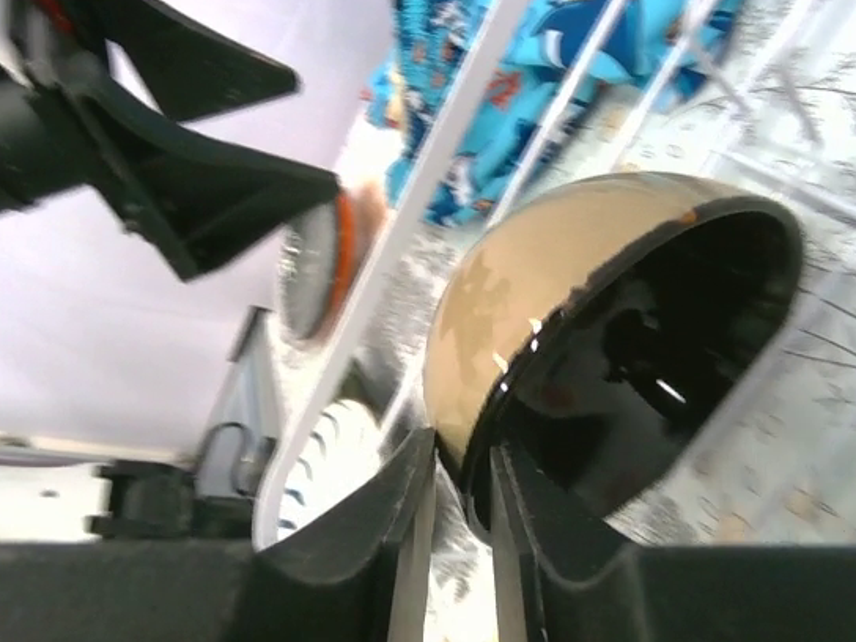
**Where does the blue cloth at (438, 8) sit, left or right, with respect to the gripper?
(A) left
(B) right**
(A)

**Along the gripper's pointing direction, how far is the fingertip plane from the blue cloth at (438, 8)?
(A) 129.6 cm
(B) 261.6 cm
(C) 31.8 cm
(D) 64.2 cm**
(C)

